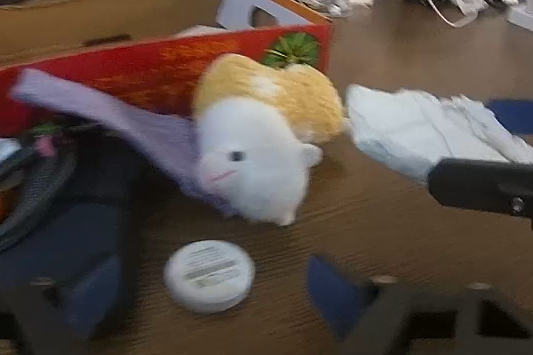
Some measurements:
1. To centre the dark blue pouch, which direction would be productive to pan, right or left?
left
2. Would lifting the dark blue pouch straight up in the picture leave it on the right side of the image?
no
